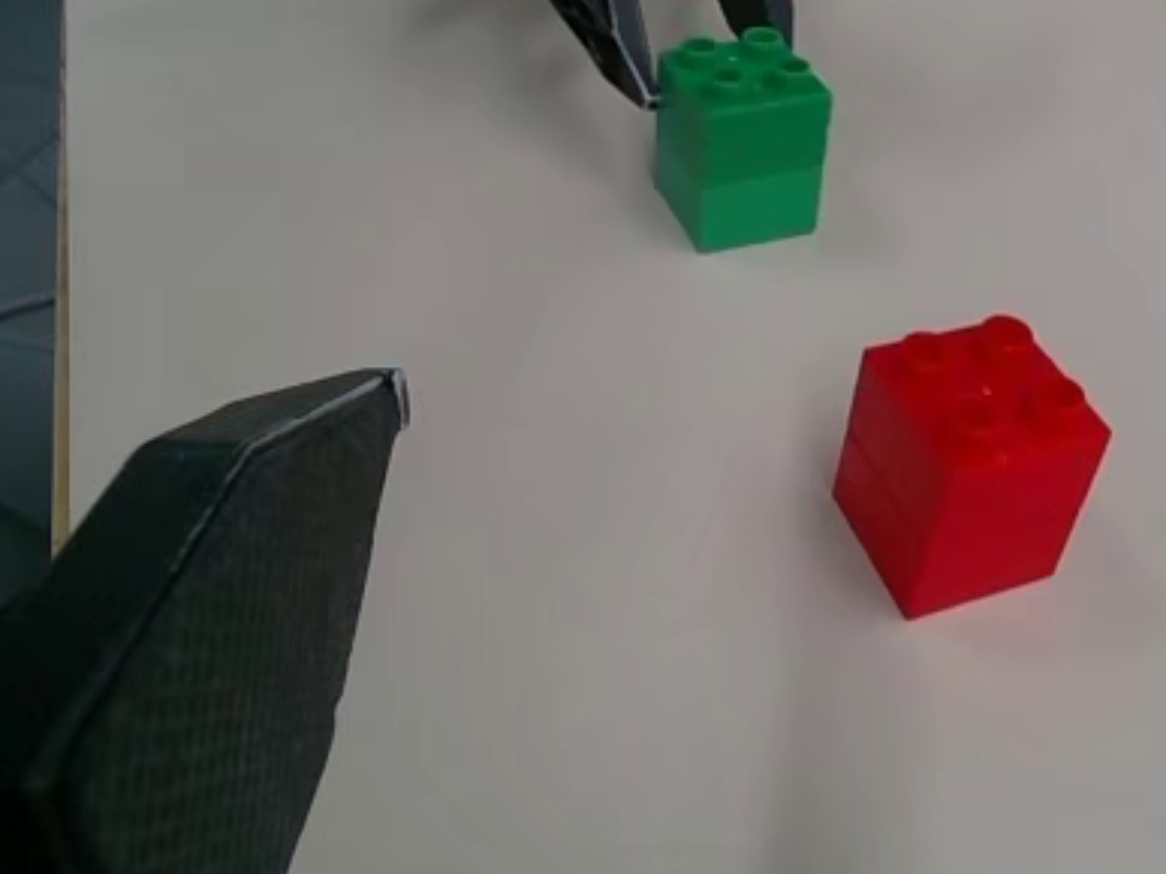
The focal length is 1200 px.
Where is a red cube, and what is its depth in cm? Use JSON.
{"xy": [974, 453], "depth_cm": 18.2}
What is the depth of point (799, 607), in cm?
19.9
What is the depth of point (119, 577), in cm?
6.2
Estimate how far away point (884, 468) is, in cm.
19.9
